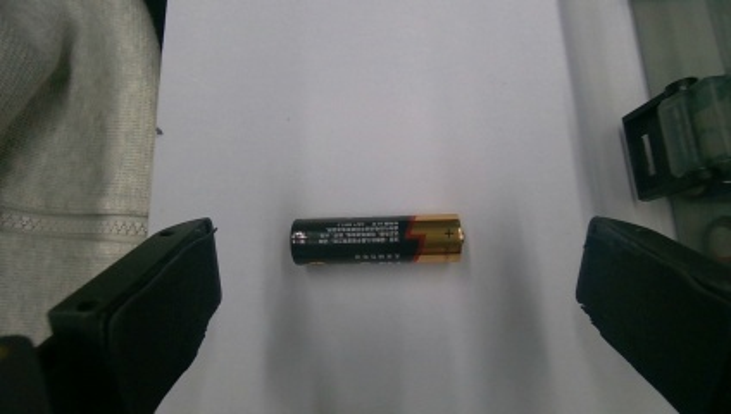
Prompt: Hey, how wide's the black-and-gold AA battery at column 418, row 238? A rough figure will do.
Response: approximately 13 mm

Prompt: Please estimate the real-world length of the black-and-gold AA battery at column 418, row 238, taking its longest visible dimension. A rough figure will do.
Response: approximately 49 mm

